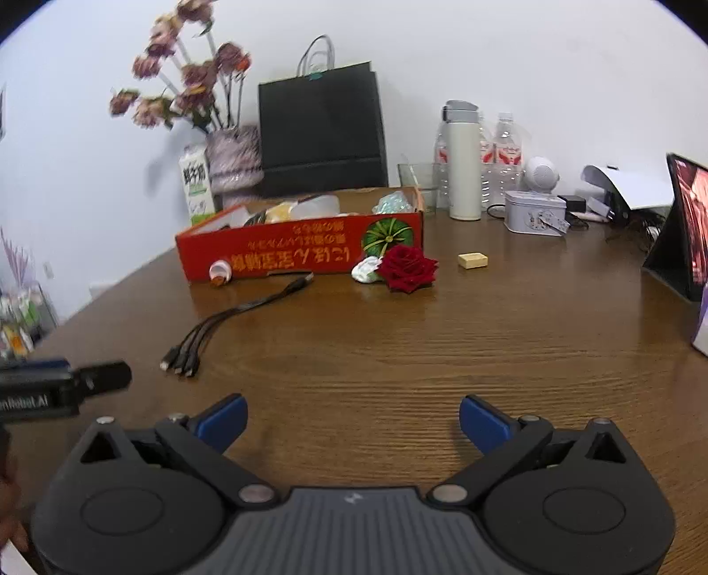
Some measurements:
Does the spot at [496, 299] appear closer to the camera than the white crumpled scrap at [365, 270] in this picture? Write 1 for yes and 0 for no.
1

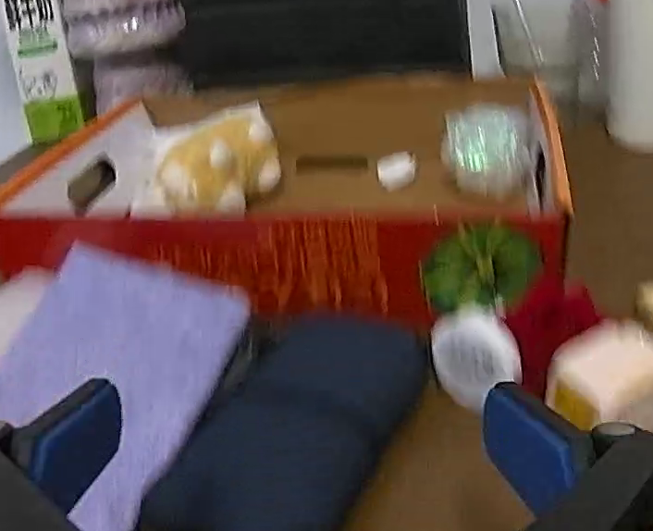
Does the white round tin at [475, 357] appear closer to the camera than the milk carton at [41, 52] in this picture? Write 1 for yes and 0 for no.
1

